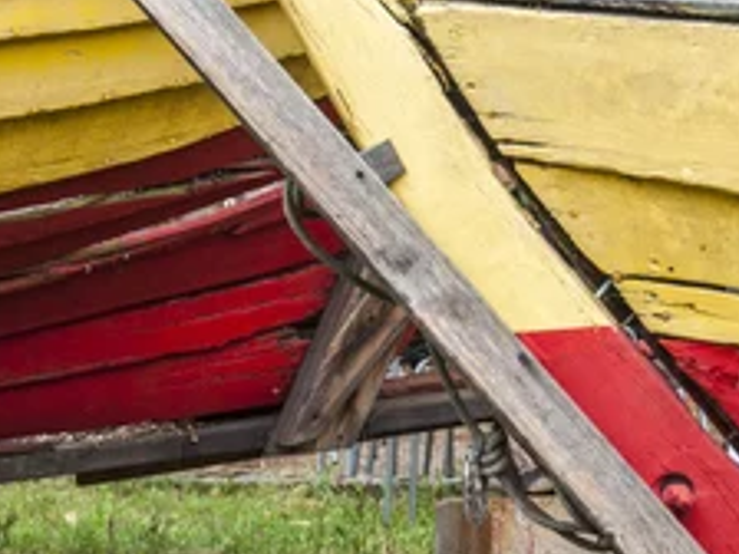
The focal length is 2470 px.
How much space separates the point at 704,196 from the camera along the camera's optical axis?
2.75 meters

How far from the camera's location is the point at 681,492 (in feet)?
9.22

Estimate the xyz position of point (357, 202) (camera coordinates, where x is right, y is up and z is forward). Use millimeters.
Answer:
(-13, 83, 2785)

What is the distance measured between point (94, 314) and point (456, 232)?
2.46m

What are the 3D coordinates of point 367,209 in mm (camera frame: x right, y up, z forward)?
(-2, 76, 2783)

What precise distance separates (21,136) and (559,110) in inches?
86.3

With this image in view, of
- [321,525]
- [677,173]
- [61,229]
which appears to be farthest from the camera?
[321,525]

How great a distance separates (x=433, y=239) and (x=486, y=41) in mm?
229

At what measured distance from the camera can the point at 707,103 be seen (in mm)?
2711

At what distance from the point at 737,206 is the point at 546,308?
242 millimetres

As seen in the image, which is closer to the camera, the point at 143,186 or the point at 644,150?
the point at 644,150

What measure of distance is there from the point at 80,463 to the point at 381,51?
2.66m

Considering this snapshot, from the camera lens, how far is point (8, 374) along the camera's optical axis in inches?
203

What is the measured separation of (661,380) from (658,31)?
0.40 metres

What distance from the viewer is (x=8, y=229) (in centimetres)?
489

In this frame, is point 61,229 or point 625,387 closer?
point 625,387

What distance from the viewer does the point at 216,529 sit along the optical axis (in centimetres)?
683

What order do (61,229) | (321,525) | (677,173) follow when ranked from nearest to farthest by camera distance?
(677,173), (61,229), (321,525)

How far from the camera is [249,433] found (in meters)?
5.35

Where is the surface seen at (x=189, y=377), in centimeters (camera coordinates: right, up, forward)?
(-38, -22, 527)

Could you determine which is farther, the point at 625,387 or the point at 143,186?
the point at 143,186

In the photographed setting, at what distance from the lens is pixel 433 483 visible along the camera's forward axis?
7.29m

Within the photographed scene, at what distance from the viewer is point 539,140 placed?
9.13 ft
